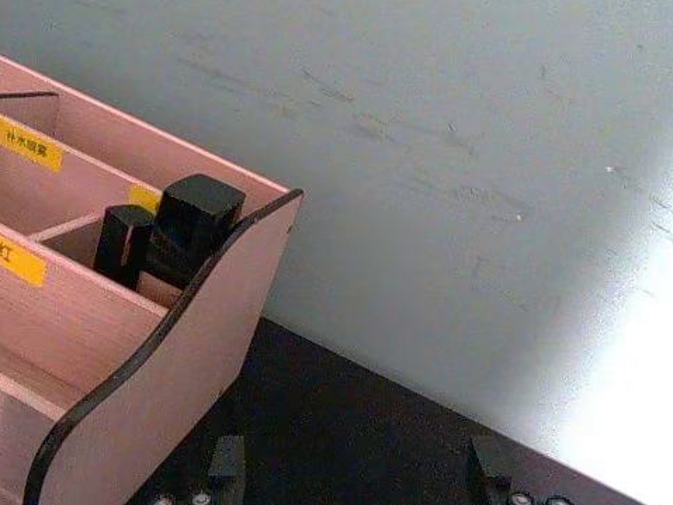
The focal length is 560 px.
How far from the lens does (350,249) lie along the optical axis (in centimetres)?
42.3

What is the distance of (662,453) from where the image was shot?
1.319 feet

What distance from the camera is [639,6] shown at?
0.328m

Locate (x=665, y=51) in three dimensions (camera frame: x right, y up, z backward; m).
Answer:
(0.194, 0.118, -0.331)

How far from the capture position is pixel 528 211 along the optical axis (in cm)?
37.9

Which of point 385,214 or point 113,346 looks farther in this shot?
point 385,214

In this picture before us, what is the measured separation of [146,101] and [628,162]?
0.347m

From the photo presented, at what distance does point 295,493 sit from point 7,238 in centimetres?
19.3

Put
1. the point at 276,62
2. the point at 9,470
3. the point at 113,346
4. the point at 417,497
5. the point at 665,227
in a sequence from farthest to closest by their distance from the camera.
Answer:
1. the point at 276,62
2. the point at 665,227
3. the point at 417,497
4. the point at 113,346
5. the point at 9,470

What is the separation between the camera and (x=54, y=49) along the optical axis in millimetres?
440

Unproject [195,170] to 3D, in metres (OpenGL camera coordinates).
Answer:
(-0.082, 0.048, -0.326)

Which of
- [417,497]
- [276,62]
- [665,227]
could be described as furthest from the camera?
[276,62]

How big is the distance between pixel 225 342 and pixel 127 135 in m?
0.139

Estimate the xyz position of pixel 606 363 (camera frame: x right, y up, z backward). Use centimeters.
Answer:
(19.4, -8.0, -39.4)

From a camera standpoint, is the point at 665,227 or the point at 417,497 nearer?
the point at 417,497

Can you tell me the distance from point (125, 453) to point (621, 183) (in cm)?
32.8

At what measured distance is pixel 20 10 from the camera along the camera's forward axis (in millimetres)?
437

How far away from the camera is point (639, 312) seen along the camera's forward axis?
0.378 metres

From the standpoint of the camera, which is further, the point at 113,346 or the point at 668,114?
the point at 668,114

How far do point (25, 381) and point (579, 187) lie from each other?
0.339 m

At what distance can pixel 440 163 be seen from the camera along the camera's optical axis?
1.264ft

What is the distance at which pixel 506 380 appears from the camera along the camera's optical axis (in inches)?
16.50

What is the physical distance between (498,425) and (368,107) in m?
0.263
